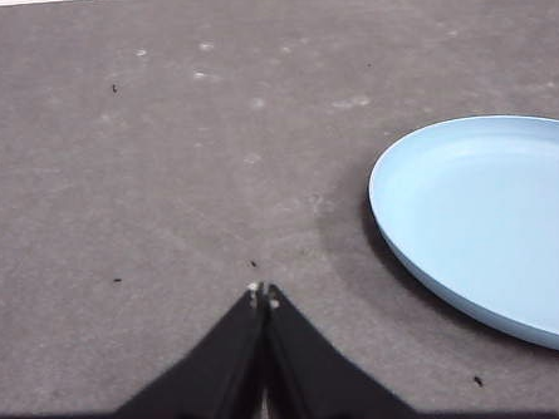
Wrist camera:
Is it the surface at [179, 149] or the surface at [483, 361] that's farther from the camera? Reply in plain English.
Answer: The farther one is the surface at [179, 149].
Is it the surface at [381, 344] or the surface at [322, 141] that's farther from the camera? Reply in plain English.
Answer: The farther one is the surface at [322, 141].
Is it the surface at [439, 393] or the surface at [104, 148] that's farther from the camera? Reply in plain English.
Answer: The farther one is the surface at [104, 148].
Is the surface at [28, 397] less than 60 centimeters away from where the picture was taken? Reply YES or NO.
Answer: YES
